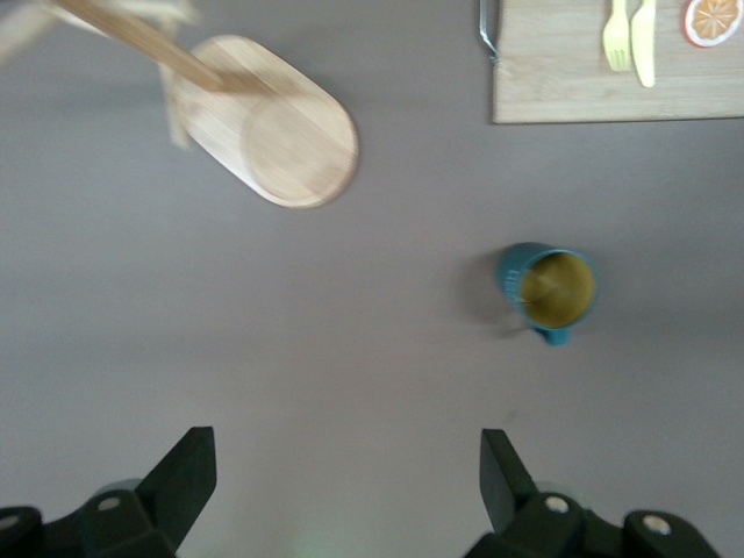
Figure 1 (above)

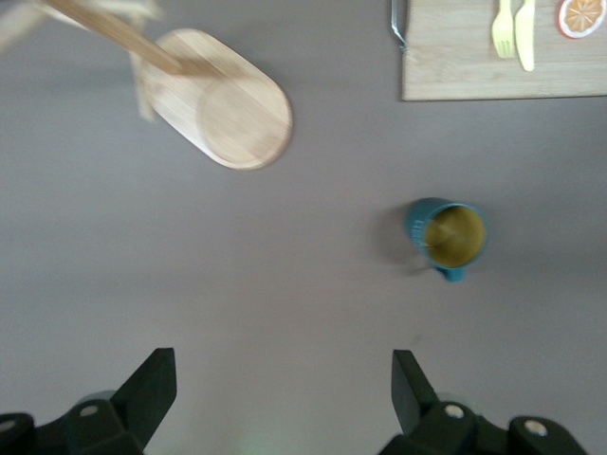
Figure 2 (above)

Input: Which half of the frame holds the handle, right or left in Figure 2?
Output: left
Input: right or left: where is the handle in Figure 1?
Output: left
